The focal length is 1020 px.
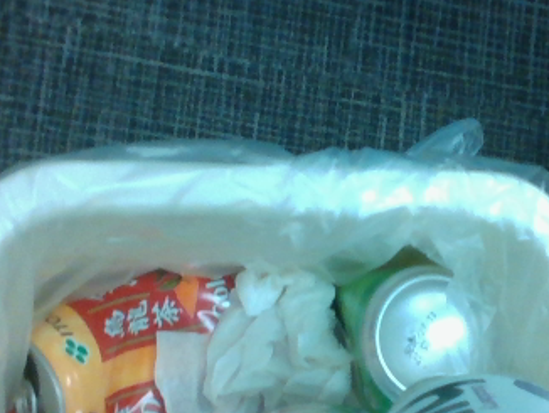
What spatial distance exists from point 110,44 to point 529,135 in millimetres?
267

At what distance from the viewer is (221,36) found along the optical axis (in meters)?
0.607

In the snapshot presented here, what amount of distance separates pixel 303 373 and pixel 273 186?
132mm

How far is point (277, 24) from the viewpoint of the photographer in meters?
0.617

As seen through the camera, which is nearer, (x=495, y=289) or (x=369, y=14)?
(x=495, y=289)

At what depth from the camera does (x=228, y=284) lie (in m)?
0.466

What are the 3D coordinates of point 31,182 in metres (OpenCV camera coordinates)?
(-0.077, -0.007, 0.331)

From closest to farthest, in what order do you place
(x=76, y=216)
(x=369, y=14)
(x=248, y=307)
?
(x=76, y=216), (x=248, y=307), (x=369, y=14)

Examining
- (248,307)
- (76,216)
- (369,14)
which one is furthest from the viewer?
(369,14)

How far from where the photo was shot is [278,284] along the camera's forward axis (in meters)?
0.466

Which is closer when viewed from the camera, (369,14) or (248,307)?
(248,307)

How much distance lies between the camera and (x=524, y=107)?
2.141ft

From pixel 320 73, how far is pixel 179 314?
0.216 m

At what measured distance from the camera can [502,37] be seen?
65.4 centimetres

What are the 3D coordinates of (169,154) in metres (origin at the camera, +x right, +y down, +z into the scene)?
(-0.035, -0.018, 0.347)

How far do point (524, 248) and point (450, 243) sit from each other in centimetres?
2.9

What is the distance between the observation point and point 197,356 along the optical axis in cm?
46.1

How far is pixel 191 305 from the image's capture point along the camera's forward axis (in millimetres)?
464

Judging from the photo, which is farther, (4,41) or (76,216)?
(4,41)

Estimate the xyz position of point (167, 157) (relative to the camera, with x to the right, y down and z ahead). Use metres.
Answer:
(-0.036, -0.016, 0.344)

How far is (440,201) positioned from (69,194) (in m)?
0.130

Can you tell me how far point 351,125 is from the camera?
2.033 feet

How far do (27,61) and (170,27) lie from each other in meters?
0.083
